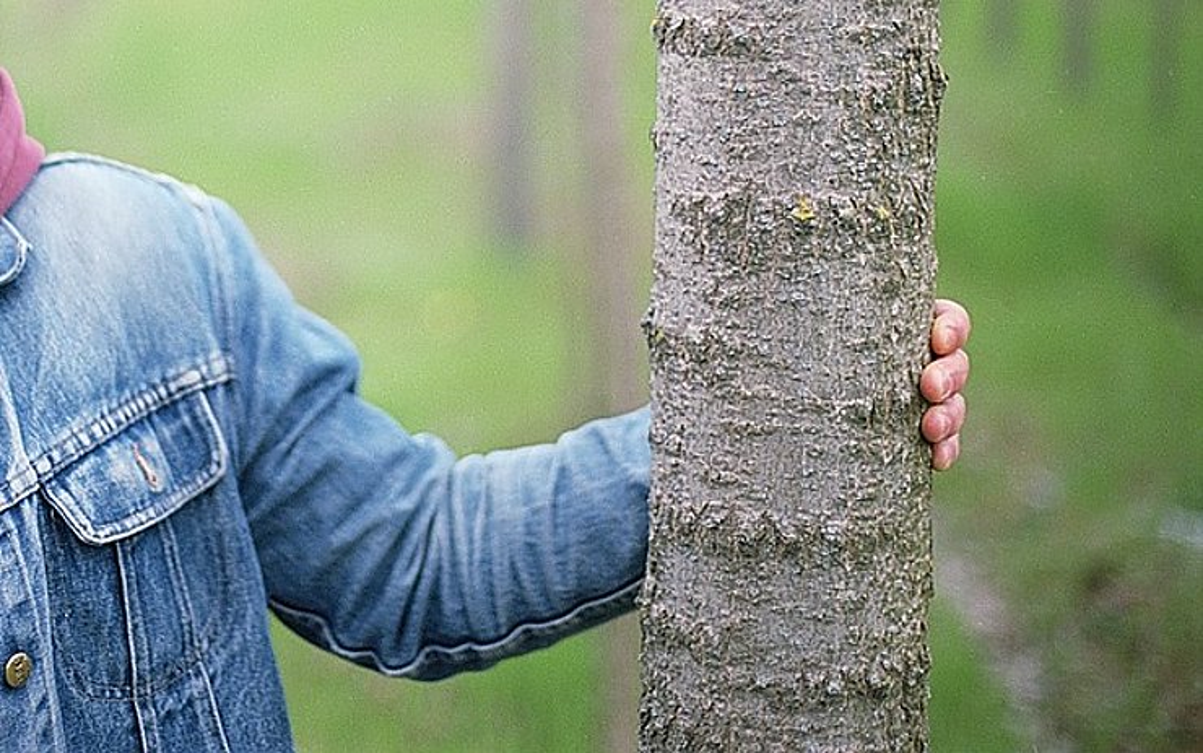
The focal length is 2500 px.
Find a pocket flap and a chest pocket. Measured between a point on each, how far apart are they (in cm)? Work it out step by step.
Pocket flap: pixel (140, 472), depth ≈ 125.5 cm
Chest pocket: pixel (140, 545), depth ≈ 124.4 cm
Gap across the image ≈ 3.6 cm
Depth gap = 125.5 - 124.4 = 1.1 cm
Straight-line distance = √(gap across the image² + depth gap²) = √(3.6² + 1.1²) = 3.8 cm
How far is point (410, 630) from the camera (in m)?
1.356
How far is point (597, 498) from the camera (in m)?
1.320
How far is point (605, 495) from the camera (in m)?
1.317
